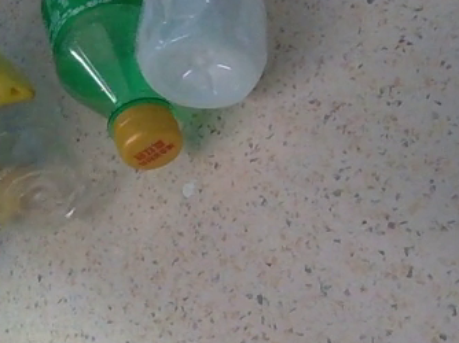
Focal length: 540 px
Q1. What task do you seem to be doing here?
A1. Probably picking up or sorting bottles

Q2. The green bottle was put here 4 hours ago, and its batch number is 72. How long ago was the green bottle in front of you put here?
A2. The green bottle was put here 4 hours ago.

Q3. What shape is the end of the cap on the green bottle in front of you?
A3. The end of the cap is round.

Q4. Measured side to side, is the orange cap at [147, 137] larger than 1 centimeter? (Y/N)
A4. Y

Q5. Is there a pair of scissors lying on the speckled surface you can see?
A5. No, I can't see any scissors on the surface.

